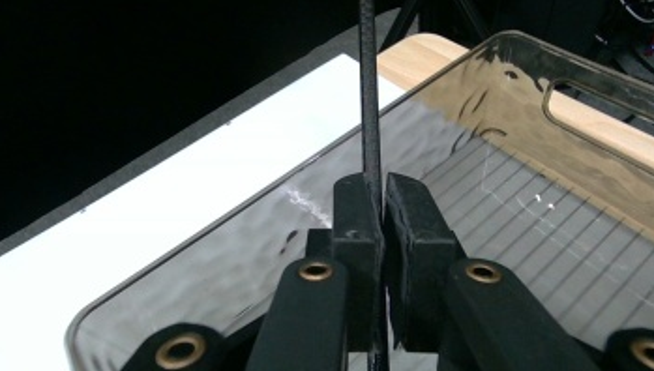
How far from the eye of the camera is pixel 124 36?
87.7 cm

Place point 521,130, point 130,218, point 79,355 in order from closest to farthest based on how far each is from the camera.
point 79,355 → point 521,130 → point 130,218

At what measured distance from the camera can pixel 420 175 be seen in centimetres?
26.3

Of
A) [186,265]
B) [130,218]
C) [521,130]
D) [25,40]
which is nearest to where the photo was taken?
[186,265]

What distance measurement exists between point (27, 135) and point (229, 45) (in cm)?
49.3

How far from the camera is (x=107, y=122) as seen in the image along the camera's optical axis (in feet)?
3.122

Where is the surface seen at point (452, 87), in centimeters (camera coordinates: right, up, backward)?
(7.2, 5.7, -23.2)

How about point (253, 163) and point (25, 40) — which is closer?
point (253, 163)

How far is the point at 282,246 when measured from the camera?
216 millimetres

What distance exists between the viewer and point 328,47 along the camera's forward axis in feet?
4.159

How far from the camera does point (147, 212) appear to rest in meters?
0.292

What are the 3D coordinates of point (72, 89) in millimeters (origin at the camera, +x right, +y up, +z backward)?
(-542, 206, -867)

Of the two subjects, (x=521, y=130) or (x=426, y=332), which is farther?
(x=521, y=130)

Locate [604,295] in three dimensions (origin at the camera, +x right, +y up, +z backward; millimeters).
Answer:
(138, -55, -200)

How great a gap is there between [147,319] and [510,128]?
24.1 cm

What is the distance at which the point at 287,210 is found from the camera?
0.203 m

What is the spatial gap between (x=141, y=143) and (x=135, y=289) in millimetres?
959

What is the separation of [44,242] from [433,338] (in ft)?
1.008

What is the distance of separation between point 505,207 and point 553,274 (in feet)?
0.153

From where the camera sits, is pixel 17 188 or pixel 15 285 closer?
pixel 15 285

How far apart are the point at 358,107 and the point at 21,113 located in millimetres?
832

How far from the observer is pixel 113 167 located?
3.355ft

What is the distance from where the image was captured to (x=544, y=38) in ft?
3.688
